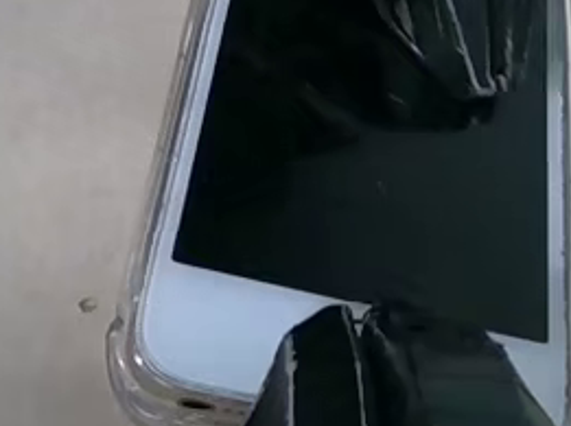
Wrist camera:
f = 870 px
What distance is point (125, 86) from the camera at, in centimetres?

Close to 12.3 centimeters.

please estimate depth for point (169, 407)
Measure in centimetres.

Point (169, 407) sits about 10.1 centimeters away.

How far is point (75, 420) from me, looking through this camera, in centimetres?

The camera is 10.3 centimeters from point (75, 420).

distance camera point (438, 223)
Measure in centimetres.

Its depth is about 11.4 centimeters.

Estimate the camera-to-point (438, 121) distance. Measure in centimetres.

11.9 centimeters, roughly.

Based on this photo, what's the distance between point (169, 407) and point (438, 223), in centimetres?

About 4.2 centimeters, straight-line.

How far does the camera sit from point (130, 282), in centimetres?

10.9 centimeters, roughly.

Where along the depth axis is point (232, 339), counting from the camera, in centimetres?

I'd estimate 10.4 centimeters.

